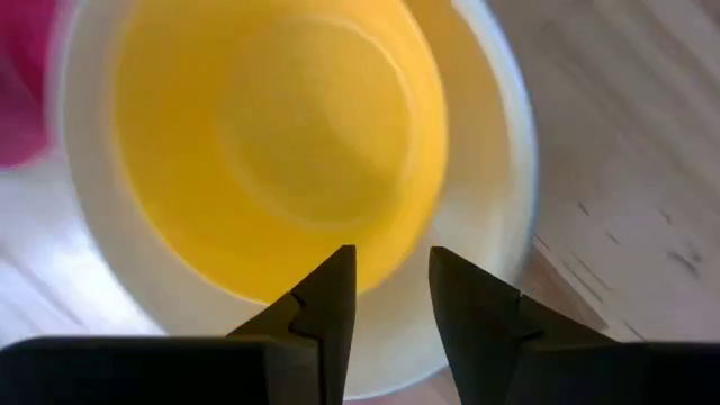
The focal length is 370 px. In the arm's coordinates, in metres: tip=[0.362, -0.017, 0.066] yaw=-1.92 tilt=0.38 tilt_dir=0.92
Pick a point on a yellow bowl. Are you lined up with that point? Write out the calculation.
Yellow bowl: pixel (278, 102)
Where the gripper would land: (419, 237)
Gap right in the picture ≈ -0.065 m
Gap up in the picture ≈ 0.051 m
Picture right, in the arm's axes = (cos(yaw), sin(yaw)) = (cos(-1.92), sin(-1.92)) = (-0.342, -0.940)
Picture up, in the arm's axes = (-sin(yaw), cos(yaw)) = (0.940, -0.342)
Move = gap right × picture right + gap up × picture up = -0.065 × (-0.342, -0.940) + 0.051 × (0.940, -0.342) = (0.070, 0.044) m
Goal = tip + move = (0.362, -0.017) + (0.070, 0.044) = (0.432, 0.027) m
Distance to move = √(0.070² + 0.044²) = 0.083 m
Lined up (within 0.02 m)? 0.083 ≥ 0.02, so no
